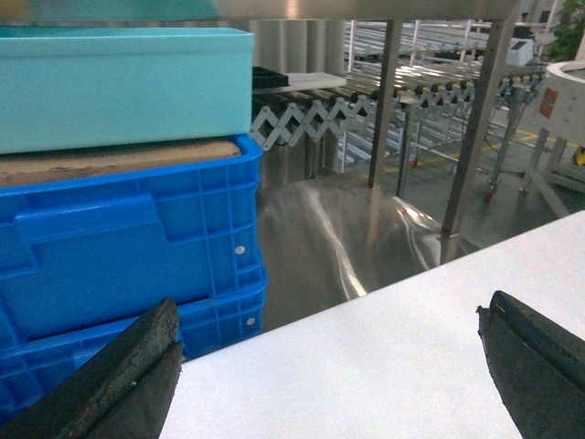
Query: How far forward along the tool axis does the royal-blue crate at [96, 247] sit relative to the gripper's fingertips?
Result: Still 8.1 inches.
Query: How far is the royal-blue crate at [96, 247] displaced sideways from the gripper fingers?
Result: It comes to 7.6 inches left.
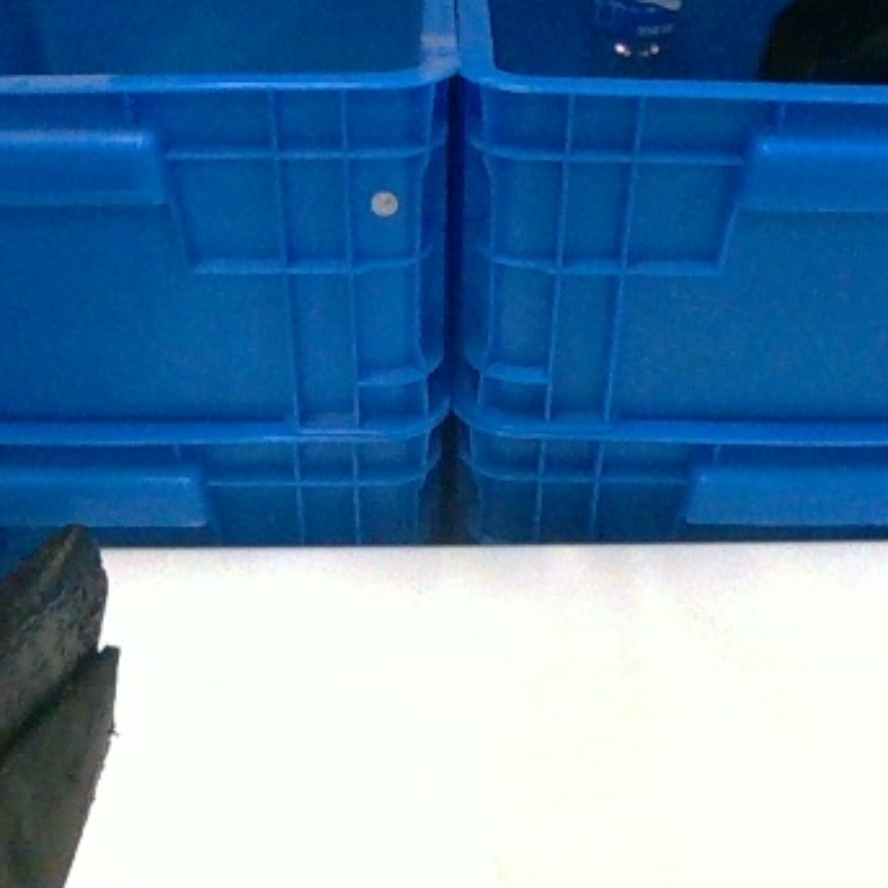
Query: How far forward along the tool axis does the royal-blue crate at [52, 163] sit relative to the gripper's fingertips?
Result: Still 10.7 inches.
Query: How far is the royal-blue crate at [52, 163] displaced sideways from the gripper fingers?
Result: It comes to 5.8 inches left.
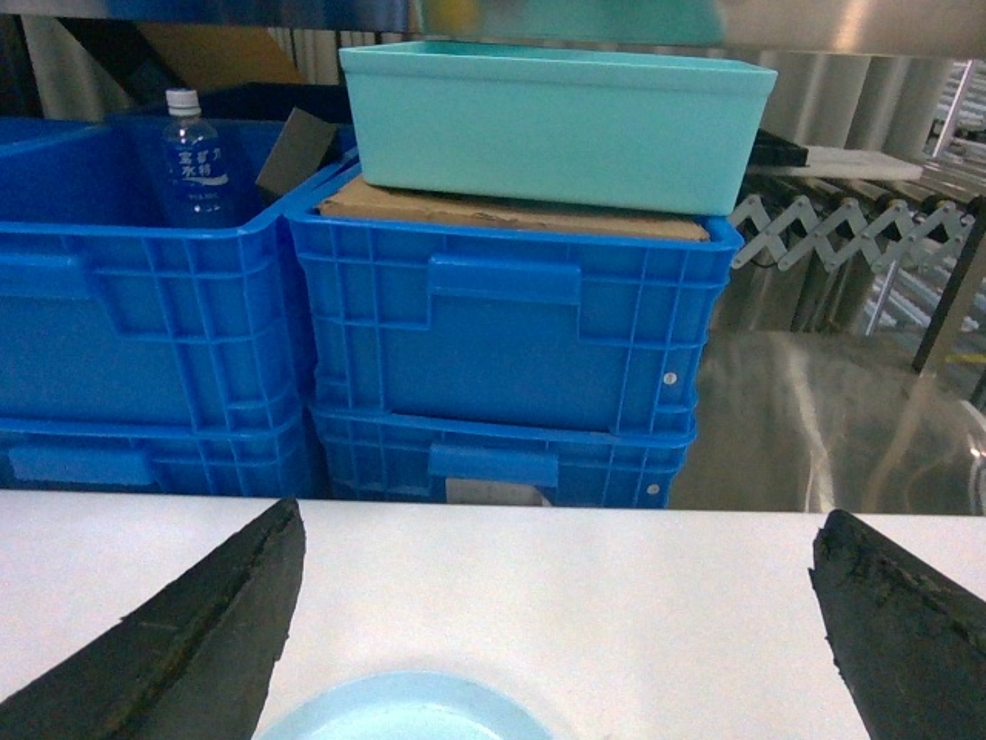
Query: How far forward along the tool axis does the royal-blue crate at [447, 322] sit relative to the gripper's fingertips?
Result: Still 13.0 inches.
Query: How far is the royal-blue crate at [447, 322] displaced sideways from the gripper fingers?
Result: It comes to 2.2 inches left.
